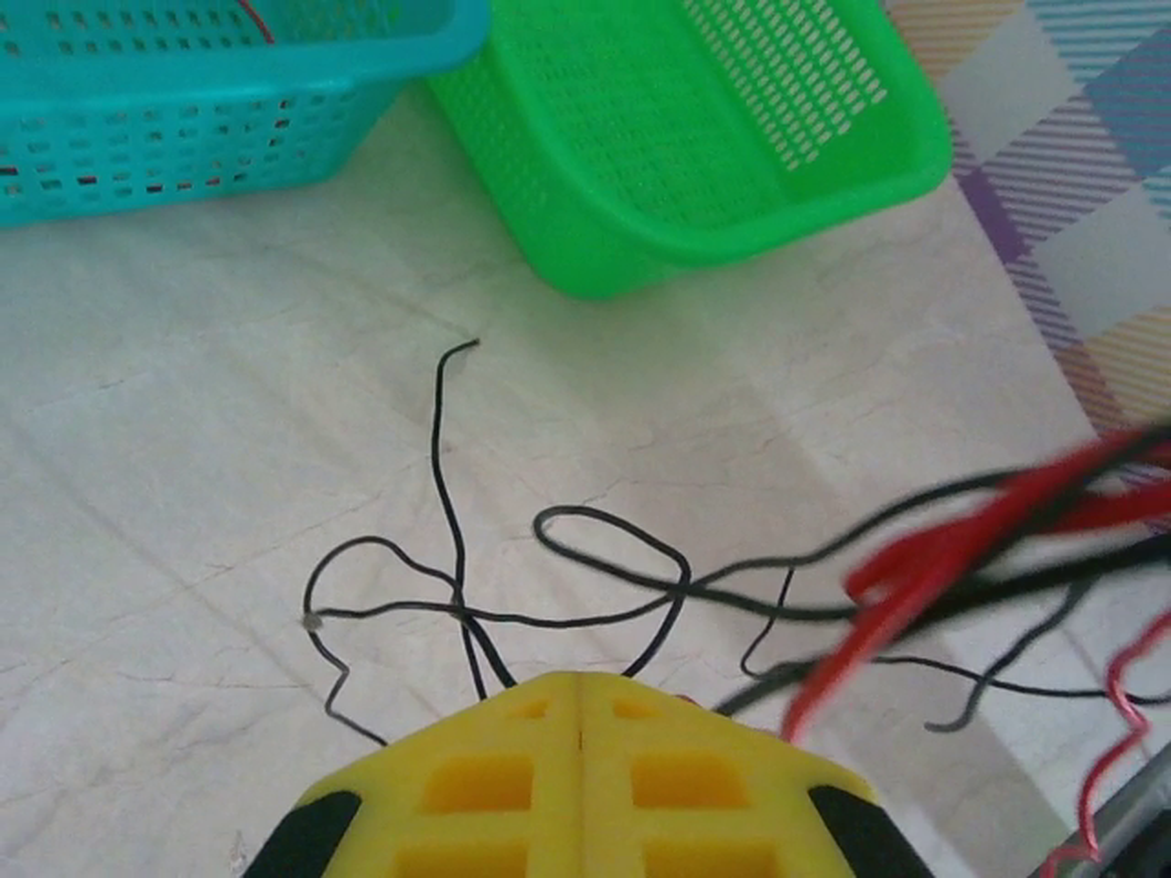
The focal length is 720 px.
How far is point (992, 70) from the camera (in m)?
0.60
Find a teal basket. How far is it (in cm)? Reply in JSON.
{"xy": [136, 101], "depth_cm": 19.0}
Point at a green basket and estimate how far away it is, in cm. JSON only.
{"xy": [648, 138], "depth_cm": 42.3}
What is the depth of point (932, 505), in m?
0.42
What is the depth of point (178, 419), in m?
0.26
